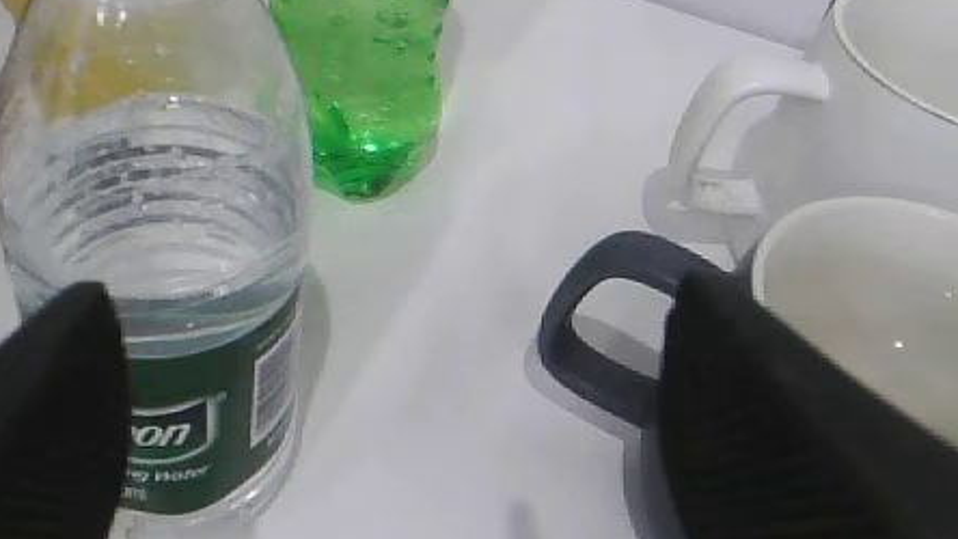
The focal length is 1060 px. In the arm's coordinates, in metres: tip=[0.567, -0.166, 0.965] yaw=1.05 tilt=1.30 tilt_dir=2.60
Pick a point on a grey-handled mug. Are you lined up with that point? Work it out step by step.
Grey-handled mug: pixel (896, 330)
Spot straight below the gripper: below the picture
Error right in the picture: about 0.120 m
Error up in the picture: about 0.079 m
Picture right, in the arm's axes = (cos(yaw), sin(yaw)) = (cos(1.05), sin(1.05)) = (0.498, 0.867)
Picture up, in the arm's axes = (-sin(yaw), cos(yaw)) = (-0.867, 0.498)
Move = error right * picture right + error up * picture up = 0.120 * (0.498, 0.867) + 0.079 * (-0.867, 0.498) = (-0.009, 0.143) m
Goal = tip + move = (0.567, -0.166) + (-0.009, 0.143) = (0.558, -0.023) m
Distance to move = sqrt((-0.009)^2 + 0.143^2) = 0.143 m
Lined up (within 0.02 m)? 0.143 >= 0.02, so no
